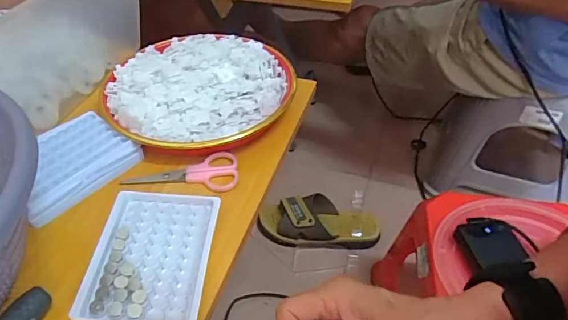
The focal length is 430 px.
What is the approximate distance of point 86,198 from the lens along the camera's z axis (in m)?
0.392

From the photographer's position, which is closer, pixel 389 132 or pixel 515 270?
pixel 515 270

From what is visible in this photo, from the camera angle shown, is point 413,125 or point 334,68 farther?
point 334,68

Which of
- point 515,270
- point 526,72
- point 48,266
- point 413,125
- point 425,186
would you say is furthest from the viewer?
point 413,125

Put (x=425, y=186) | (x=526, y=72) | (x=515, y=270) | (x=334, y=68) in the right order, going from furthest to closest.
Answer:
(x=334, y=68), (x=425, y=186), (x=526, y=72), (x=515, y=270)

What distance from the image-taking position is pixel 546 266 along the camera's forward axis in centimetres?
31.6

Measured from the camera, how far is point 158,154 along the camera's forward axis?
1.449 feet

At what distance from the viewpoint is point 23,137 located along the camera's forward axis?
0.295 metres

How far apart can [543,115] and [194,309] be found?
2.663 ft

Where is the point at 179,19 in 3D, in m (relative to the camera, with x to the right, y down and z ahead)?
(-0.291, -0.382, 1.177)

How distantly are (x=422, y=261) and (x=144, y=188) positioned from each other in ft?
1.448

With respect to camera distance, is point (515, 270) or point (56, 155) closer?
point (515, 270)

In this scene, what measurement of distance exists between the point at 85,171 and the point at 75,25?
317 mm

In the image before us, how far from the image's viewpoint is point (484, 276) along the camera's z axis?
1.019 ft

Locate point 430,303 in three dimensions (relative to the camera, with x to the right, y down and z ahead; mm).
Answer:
(91, 91, 281)

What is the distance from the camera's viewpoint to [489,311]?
0.282 meters

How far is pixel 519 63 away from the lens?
82.7cm

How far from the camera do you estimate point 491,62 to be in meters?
0.860

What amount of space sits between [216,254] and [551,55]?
69.8 cm

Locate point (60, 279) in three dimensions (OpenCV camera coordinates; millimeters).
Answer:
(-192, 102, 336)

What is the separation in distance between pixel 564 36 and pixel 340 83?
779 millimetres

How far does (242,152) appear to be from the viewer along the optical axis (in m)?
0.444

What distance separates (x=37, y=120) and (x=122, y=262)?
231mm
